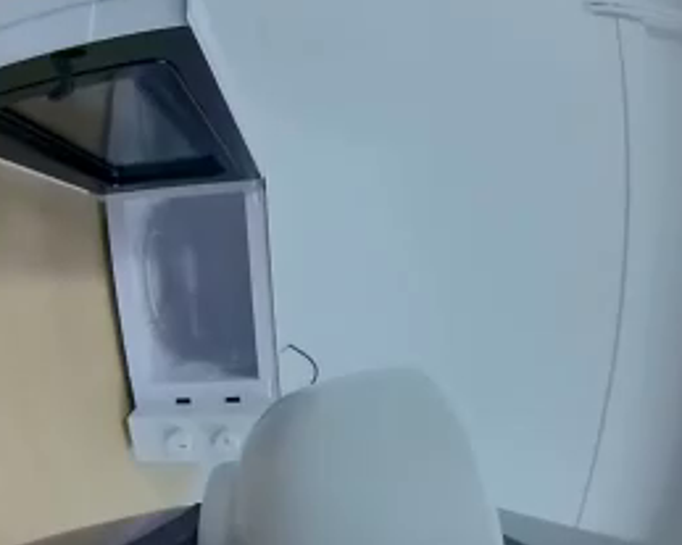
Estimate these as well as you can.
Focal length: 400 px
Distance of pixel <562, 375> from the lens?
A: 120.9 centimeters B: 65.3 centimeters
A
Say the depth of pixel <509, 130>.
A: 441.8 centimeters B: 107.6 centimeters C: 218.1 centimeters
B
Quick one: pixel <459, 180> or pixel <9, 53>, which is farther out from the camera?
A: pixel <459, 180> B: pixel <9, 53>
A
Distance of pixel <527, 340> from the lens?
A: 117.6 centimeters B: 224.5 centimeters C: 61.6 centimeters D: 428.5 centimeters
A
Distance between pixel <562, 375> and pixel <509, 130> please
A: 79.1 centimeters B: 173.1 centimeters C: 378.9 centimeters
A
